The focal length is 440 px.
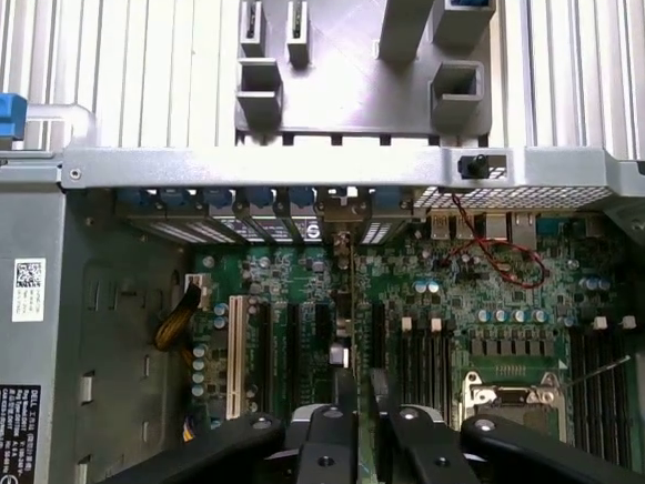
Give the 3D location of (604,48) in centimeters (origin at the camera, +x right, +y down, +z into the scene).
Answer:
(23.6, -16.2, 36.5)

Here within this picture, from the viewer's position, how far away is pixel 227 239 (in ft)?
0.99

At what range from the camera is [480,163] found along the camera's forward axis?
0.579 ft

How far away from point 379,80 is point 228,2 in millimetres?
146

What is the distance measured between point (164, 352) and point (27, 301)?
12.4cm

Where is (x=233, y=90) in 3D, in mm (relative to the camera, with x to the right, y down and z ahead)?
(-73, -125, 365)

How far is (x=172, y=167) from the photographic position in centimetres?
18.0

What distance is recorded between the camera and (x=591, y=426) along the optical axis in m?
0.30

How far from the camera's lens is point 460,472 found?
0.269ft

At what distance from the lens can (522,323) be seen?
1.026ft

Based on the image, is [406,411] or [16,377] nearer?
[406,411]

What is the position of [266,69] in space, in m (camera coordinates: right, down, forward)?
(-0.041, -0.126, 0.324)

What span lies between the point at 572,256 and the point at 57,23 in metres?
0.46

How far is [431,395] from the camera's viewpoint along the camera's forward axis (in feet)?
1.00

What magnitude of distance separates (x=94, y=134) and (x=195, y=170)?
7.8cm

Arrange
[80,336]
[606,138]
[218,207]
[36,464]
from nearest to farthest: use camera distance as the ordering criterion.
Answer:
[36,464]
[80,336]
[218,207]
[606,138]

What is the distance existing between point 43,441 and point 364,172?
16.6cm

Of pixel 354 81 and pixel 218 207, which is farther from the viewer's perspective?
pixel 354 81

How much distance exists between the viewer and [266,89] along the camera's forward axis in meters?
0.34

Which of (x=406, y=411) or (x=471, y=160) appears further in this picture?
(x=471, y=160)

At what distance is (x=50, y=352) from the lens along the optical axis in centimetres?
17.3

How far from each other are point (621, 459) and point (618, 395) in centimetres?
4.3

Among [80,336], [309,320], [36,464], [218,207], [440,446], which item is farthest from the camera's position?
[309,320]
